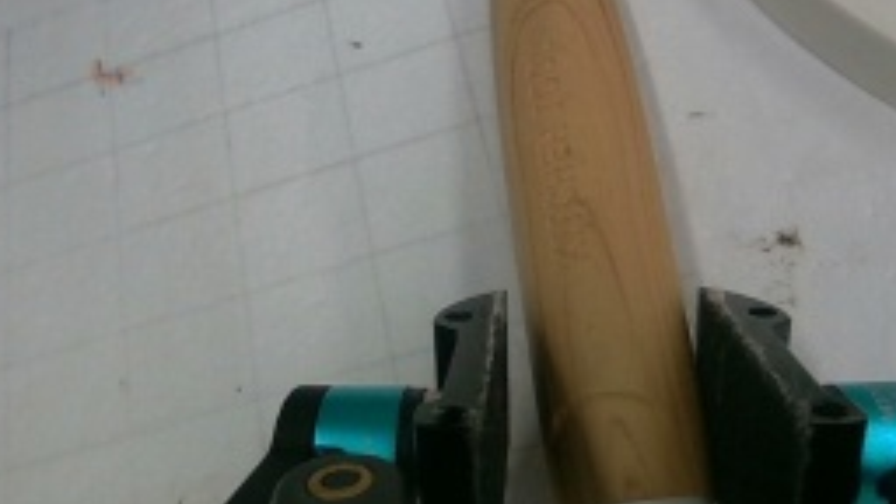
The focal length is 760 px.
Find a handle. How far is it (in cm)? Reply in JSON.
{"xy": [593, 250], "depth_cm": 9.7}
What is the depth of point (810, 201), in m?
0.119
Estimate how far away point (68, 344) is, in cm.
13.6
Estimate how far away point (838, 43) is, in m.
0.122
